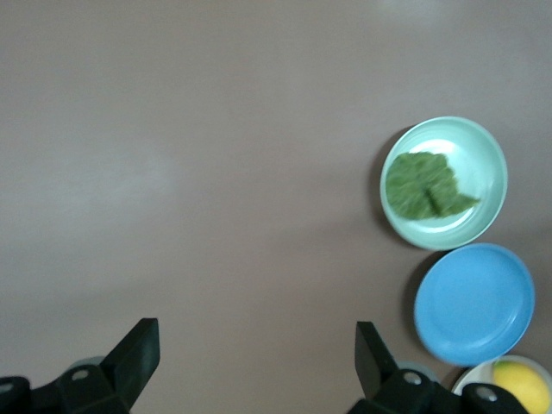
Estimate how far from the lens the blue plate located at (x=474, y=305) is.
Roughly 53.3 cm
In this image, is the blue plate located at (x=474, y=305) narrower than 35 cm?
Yes
